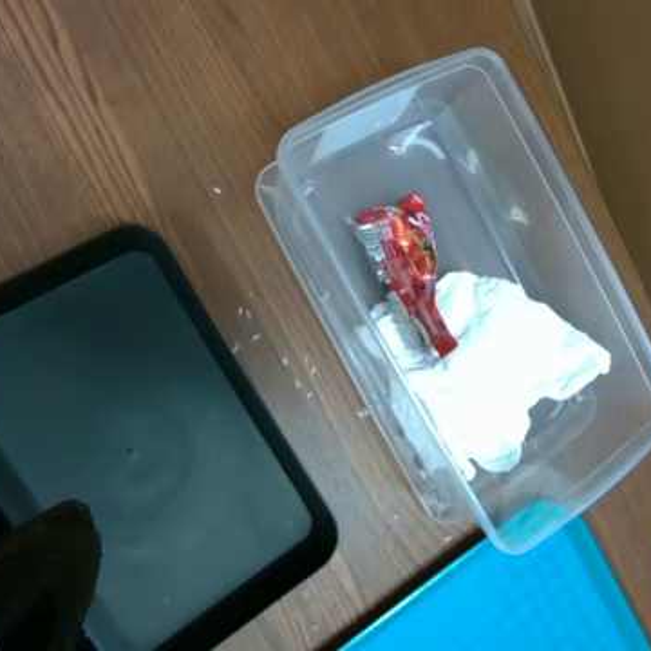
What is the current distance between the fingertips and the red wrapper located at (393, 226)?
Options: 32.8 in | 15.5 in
15.5 in
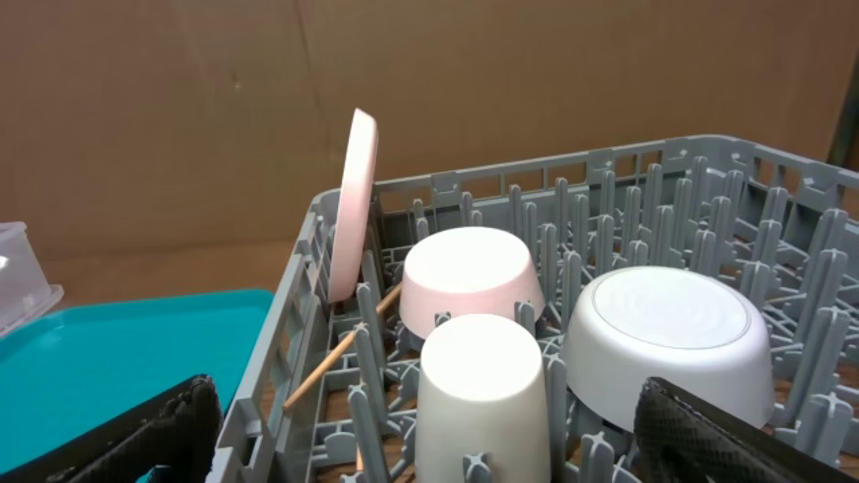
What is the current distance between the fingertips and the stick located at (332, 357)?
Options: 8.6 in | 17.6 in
8.6 in
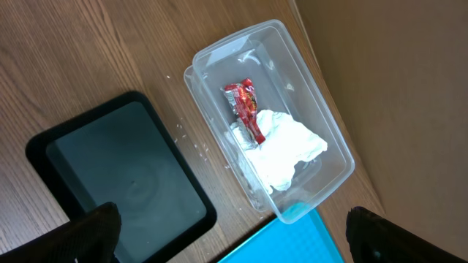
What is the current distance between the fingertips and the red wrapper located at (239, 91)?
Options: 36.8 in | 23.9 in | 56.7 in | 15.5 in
15.5 in
